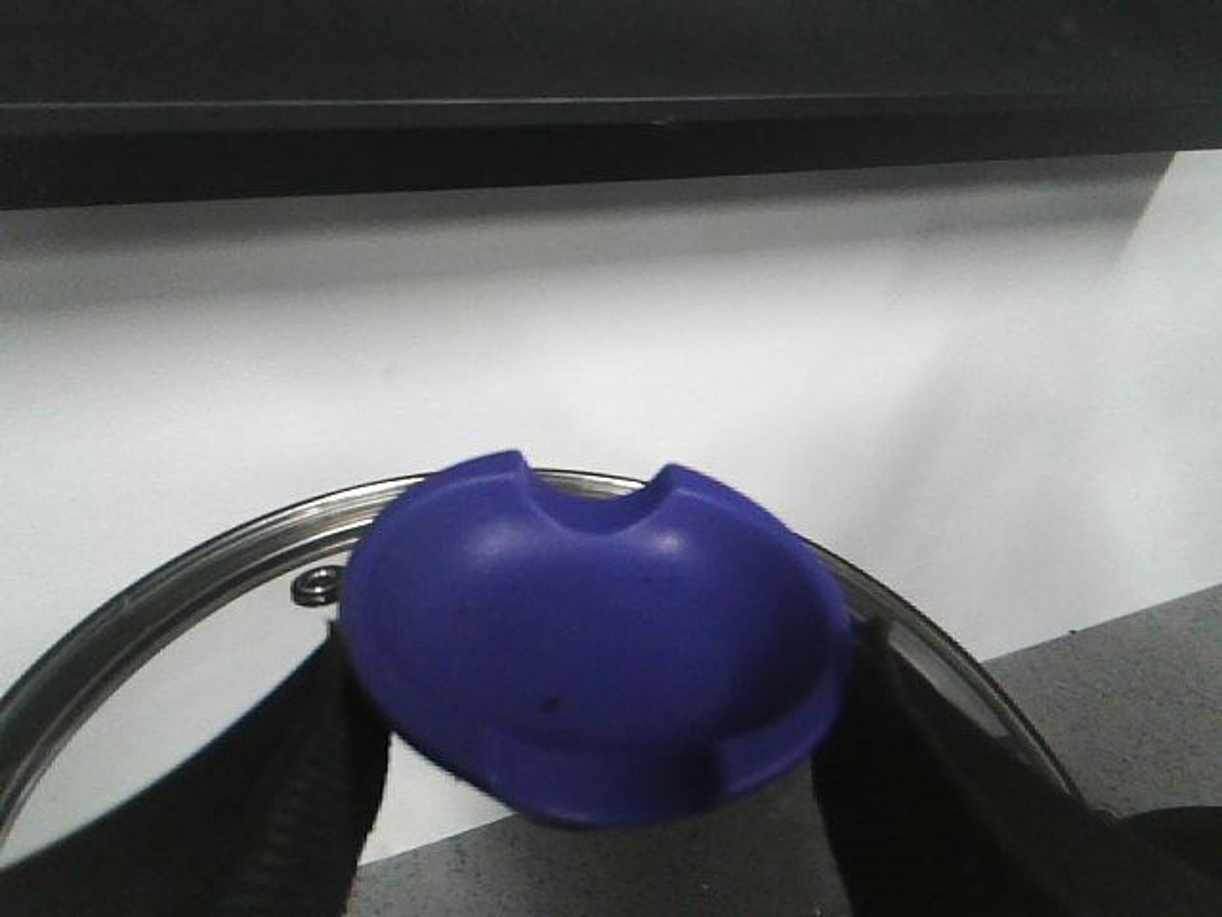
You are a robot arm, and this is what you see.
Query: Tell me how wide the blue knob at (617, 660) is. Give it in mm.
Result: Roughly 54 mm
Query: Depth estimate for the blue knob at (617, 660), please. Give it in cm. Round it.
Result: Roughly 12 cm
